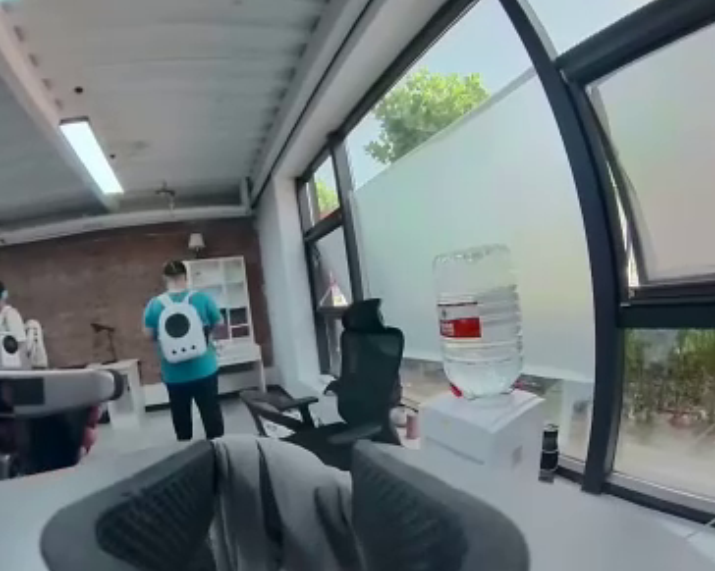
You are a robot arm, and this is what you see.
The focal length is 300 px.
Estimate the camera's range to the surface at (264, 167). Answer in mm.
3247 millimeters
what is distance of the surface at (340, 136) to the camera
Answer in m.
2.546 meters
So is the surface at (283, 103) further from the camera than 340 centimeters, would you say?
no
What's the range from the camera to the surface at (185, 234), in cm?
373.8 centimeters
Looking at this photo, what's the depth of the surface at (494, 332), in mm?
839 millimeters
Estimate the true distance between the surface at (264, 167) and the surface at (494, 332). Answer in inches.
125.8 inches
